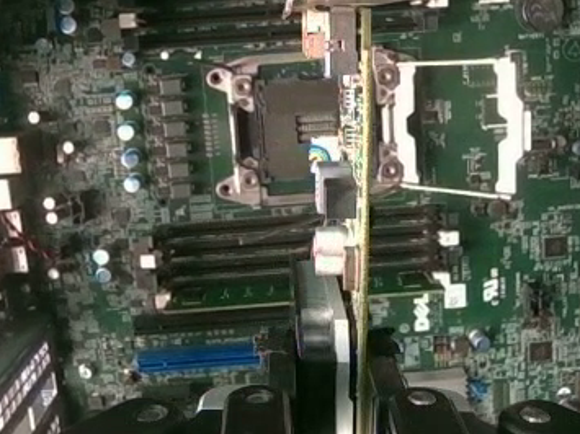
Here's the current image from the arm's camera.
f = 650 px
depth of the spot at (553, 234)
No need to be exact. Use a full sentence.
The spot at (553, 234) has a depth from the camera of 34cm.
What depth does the camera see the spot at (402, 57) at? No need to be exact. Use a full sentence.
The distance from the camera to the spot at (402, 57) is 31cm.
Depth to the spot at (471, 167), please. No need to be exact. Use a full sentence.
Judging by eye, the spot at (471, 167) is 33cm from the camera.
Give me the range from the camera to the spot at (237, 136). No need to be exact. Use a full sentence.
The spot at (237, 136) has a depth from the camera of 32cm.
Where along the depth axis is the spot at (92, 70), counting from the camera? No need to be exact. Use a full sentence.
The distance between the lens and the spot at (92, 70) is 31cm.
Depth estimate for the spot at (126, 150), please. No need to be exact. Use a full sentence.
The camera is separated from the spot at (126, 150) by 32cm.
